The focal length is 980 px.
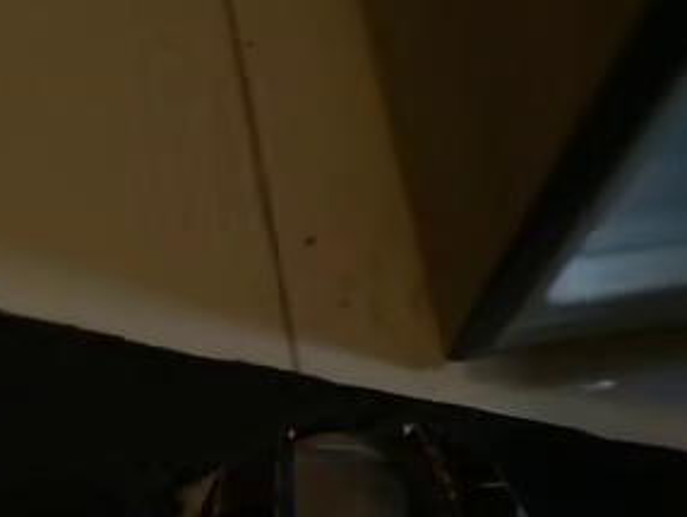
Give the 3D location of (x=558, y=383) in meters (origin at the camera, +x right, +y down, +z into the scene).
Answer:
(0.119, 0.069, 0.542)

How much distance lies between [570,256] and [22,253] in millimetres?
316

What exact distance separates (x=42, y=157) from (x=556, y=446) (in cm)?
34.7

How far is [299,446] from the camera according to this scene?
3.94 inches

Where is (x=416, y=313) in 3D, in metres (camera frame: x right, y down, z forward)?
(0.041, 0.031, 0.555)

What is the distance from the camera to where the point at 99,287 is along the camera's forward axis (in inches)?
21.70

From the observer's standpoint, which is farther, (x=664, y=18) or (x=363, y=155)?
(x=363, y=155)

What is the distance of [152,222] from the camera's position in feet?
1.88

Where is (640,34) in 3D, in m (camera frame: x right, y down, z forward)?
(0.082, -0.062, 0.281)

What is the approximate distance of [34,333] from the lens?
0.54 metres

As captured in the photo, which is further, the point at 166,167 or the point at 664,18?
the point at 166,167

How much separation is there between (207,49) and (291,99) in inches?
2.67

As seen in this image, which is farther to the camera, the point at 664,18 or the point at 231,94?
the point at 231,94

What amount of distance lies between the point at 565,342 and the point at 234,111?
0.25 meters

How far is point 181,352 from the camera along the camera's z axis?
537mm

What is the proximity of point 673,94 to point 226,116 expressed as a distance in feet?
1.18

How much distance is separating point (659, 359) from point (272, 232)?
23.2 centimetres

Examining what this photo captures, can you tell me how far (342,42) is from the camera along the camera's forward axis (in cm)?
64.8

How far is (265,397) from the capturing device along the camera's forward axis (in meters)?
0.53

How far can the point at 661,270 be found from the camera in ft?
1.54

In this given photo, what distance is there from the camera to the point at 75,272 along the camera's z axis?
21.82 inches
